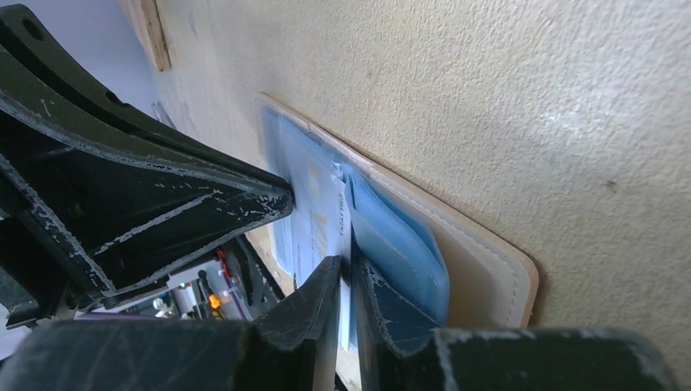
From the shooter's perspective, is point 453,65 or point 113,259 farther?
point 113,259

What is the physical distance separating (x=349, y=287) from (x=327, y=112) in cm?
6.5

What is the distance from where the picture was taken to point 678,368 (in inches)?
2.47

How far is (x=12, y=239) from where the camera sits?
5.03 inches

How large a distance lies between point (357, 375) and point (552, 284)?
162 millimetres

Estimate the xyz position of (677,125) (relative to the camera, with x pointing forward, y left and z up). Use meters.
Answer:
(0.052, -0.046, 0.010)

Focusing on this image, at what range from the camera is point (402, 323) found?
0.079m

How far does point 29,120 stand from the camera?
4.47 inches

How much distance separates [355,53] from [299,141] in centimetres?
5.5

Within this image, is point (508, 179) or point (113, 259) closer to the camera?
point (508, 179)

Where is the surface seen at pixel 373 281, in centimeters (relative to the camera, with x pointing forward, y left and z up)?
(10.9, -0.8, -2.4)

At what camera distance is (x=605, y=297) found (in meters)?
0.070

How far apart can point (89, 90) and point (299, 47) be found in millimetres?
79

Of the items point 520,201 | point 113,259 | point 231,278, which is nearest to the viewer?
point 520,201

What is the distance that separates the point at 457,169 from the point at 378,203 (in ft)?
0.110

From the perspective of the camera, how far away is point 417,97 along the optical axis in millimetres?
96

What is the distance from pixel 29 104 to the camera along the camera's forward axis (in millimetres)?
114

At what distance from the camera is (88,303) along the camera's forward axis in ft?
0.499

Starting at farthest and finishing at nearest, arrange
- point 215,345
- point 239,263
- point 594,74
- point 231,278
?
point 231,278, point 239,263, point 594,74, point 215,345

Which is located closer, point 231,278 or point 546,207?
point 546,207

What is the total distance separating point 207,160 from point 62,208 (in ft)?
0.170

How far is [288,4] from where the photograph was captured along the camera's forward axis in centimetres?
13.8

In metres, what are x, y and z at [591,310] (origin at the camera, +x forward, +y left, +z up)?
(0.073, -0.047, -0.022)
